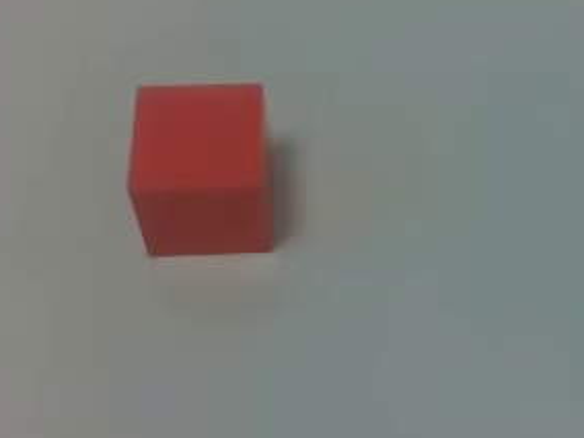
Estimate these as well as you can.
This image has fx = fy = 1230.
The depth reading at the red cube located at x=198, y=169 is 38.6 cm.
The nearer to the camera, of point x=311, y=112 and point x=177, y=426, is point x=177, y=426.
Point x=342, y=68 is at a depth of 45.6 cm.
